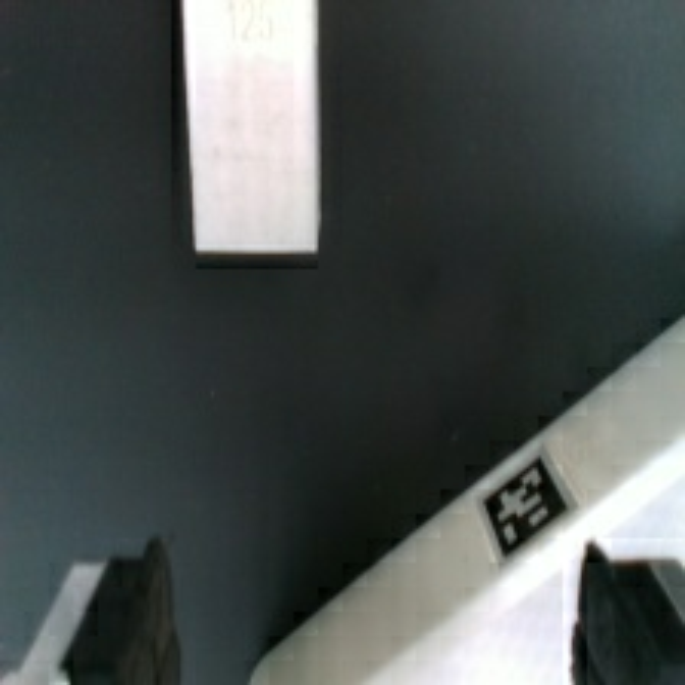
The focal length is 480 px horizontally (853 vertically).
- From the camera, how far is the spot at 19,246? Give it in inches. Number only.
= 6.0
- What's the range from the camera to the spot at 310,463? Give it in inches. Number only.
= 6.5
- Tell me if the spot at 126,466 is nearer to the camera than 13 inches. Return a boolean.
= true
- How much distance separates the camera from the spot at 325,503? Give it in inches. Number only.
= 6.5
